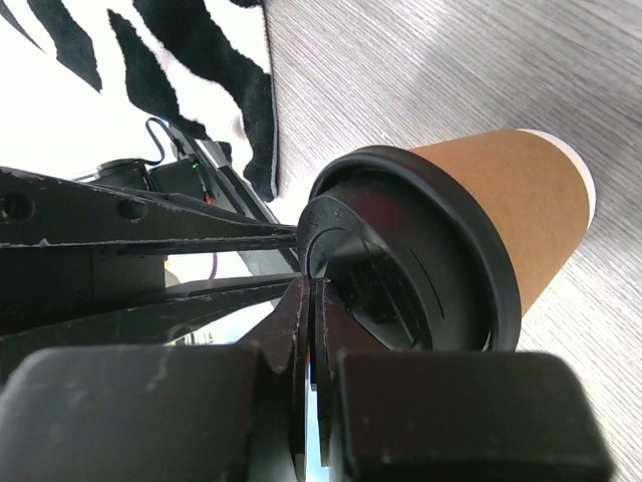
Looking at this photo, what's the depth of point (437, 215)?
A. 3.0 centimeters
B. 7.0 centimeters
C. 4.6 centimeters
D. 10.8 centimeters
D
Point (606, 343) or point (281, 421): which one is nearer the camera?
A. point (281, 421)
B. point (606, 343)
A
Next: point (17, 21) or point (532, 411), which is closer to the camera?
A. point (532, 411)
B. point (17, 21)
A
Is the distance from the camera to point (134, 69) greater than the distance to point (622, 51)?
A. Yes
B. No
A
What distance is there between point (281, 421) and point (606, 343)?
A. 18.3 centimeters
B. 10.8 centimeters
A
